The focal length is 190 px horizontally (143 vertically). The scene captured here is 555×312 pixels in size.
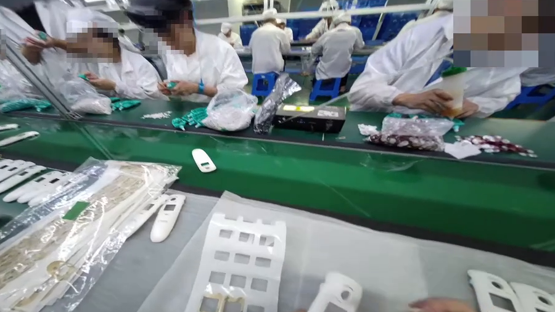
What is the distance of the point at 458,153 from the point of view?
652mm

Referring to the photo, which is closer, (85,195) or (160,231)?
(160,231)

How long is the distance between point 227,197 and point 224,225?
0.354ft

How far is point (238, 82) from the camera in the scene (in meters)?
0.941

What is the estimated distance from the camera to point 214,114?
0.657 meters

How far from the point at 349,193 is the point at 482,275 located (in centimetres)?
51.0

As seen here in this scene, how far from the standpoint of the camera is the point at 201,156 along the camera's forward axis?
54.6cm

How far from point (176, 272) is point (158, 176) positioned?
284 millimetres

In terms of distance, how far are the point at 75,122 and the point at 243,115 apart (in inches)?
33.19

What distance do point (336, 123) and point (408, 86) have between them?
458 millimetres

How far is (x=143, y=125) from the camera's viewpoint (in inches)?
30.25

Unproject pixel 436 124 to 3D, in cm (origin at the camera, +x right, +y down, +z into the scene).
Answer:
(41.9, -10.5, 62.7)

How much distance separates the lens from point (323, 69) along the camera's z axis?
291.1 cm

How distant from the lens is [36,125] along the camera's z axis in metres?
0.974

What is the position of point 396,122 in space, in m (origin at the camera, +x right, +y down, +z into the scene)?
(0.325, -0.118, 0.637)

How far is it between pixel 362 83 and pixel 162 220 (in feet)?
3.311

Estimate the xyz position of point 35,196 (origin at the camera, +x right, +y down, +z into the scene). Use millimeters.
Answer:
(-576, 122, 350)

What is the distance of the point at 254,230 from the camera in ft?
0.919

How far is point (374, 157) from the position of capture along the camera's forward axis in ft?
2.291
